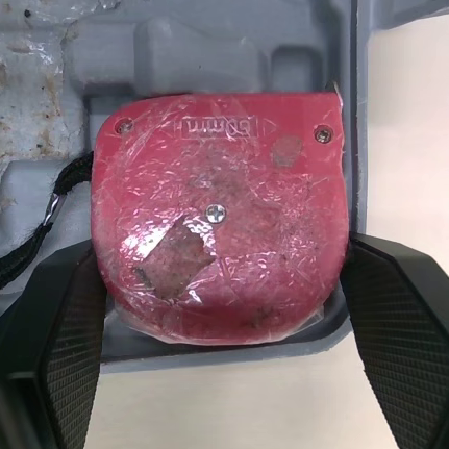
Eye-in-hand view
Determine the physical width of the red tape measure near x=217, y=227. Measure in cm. 5.7 centimetres, roughly.
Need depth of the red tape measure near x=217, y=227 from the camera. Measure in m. It's about 0.088 metres away.
